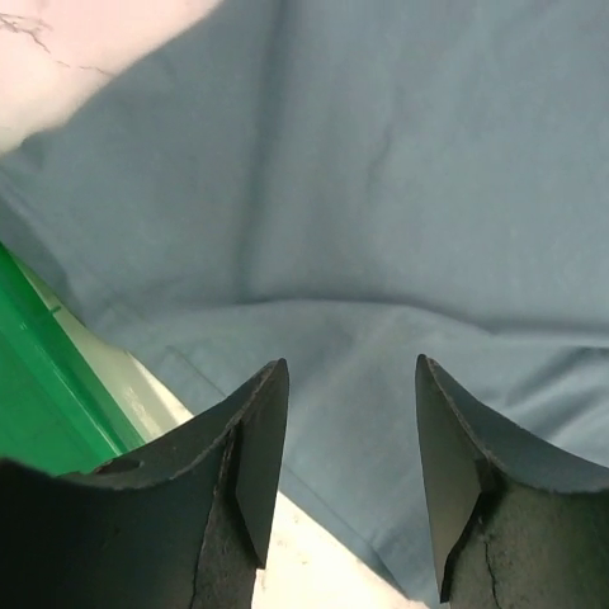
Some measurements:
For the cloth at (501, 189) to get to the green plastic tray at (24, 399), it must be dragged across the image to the left.
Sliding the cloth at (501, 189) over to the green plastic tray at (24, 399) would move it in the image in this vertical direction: down.
